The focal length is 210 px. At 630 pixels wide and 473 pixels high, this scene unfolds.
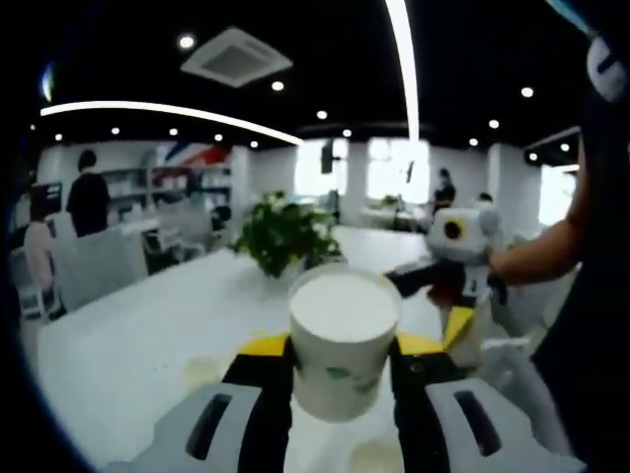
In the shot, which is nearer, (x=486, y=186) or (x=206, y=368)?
(x=206, y=368)

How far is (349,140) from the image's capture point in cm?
529.5

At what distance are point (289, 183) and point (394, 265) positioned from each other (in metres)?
5.462

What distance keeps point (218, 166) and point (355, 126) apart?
3.758 m

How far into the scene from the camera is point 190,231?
2.379m

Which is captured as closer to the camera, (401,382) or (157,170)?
(401,382)

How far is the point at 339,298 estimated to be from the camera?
0.313ft

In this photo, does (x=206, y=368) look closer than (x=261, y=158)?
Yes

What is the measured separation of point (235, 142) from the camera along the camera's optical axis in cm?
574.5

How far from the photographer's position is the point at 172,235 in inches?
87.46

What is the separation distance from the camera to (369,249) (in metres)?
1.327

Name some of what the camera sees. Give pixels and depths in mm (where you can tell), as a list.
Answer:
- upturned paper cup (342, 344): 74 mm
- potted plant (278, 230): 713 mm
- white table (132, 339)

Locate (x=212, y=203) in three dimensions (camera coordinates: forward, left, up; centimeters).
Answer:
(519.8, 273.9, 88.9)

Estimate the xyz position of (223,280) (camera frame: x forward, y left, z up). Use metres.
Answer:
(0.841, 0.393, -0.183)

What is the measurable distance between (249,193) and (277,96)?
3.378 m

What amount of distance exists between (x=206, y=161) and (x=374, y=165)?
4.449 meters

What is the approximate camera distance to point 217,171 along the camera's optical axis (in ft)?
17.418

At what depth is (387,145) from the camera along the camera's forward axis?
4.919 metres
